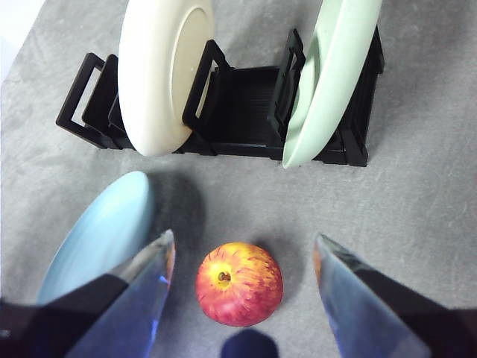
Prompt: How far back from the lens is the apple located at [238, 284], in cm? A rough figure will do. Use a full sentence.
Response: Measured from the camera, the apple located at [238, 284] is 27 centimeters away.

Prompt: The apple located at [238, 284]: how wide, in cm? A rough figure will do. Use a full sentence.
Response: The estimated width of the apple located at [238, 284] is 8 centimeters.

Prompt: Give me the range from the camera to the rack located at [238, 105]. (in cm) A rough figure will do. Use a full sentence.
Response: The rack located at [238, 105] lies at roughly 42 centimeters from the camera.

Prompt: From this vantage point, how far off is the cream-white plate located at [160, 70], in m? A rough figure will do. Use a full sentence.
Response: The cream-white plate located at [160, 70] appears at a camera distance of 0.28 meters.

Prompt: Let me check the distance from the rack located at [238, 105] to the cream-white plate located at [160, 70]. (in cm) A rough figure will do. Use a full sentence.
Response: Taking depth into account, the rack located at [238, 105] and the cream-white plate located at [160, 70] are 15 centimeters apart.

